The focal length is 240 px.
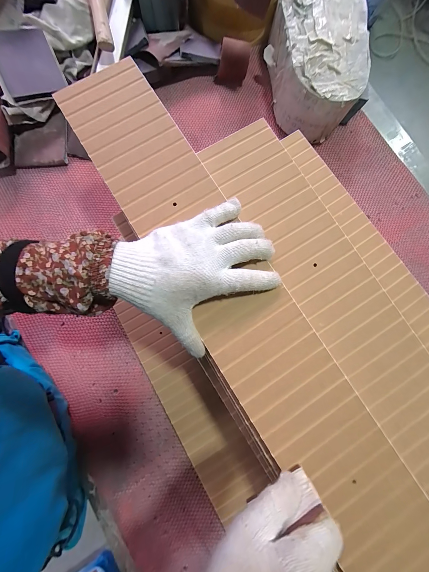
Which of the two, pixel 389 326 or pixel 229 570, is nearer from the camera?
pixel 229 570

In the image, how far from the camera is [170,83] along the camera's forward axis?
1.664 feet

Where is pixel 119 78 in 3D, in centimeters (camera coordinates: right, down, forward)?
(-12.2, -26.8, 28.1)

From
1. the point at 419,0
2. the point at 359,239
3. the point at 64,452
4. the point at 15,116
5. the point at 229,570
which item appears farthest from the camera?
the point at 419,0

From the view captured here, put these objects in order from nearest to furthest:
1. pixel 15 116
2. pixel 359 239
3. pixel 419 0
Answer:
pixel 359 239
pixel 15 116
pixel 419 0

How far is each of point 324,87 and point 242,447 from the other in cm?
65.2

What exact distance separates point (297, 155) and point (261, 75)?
28.9cm

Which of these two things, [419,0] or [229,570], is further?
[419,0]

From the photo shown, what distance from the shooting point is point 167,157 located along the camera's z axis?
28.4 cm

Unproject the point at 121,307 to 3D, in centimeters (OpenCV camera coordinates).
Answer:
(-18.0, 3.6, 46.5)

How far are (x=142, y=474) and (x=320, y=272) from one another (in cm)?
46.7

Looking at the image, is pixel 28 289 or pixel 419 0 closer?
pixel 28 289

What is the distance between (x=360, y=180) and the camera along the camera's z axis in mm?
518

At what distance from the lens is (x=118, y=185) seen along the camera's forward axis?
27.7cm

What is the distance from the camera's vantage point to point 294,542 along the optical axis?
8.08 inches

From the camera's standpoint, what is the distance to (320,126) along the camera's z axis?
464 millimetres

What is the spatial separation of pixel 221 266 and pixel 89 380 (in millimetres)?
383

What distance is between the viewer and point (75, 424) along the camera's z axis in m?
0.46

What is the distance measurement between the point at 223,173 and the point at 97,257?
0.19 meters

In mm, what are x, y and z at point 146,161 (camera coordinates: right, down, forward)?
(-84, -156, 281)

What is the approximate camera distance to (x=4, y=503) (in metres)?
0.24

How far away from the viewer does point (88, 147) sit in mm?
277

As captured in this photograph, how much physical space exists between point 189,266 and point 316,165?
1.007 feet
